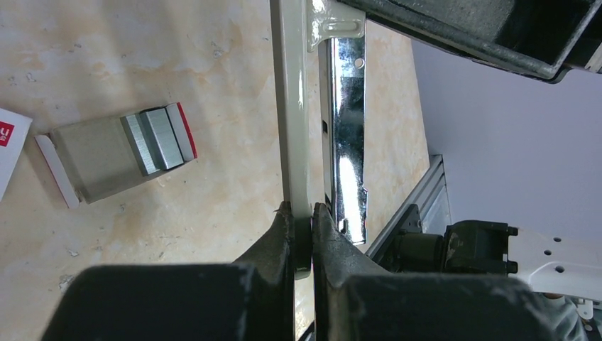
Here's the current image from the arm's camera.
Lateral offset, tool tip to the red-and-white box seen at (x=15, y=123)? From here, 126 mm to the left.
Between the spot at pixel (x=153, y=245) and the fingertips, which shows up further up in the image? In the image, the fingertips appear further up.
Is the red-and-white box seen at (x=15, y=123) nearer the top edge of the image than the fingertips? Yes.
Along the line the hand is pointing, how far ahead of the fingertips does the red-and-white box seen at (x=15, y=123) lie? The red-and-white box seen at (x=15, y=123): 19 mm.
